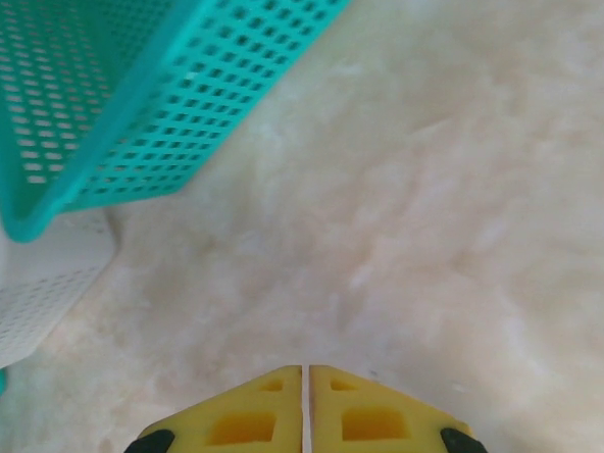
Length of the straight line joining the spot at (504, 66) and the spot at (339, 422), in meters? 0.180 m
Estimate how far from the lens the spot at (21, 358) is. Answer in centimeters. 39.5 cm
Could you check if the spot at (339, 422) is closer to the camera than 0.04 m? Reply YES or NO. NO
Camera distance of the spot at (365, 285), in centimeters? 21.4 cm
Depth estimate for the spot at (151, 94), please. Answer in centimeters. 17.9 cm
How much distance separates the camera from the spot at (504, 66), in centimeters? 18.5 cm
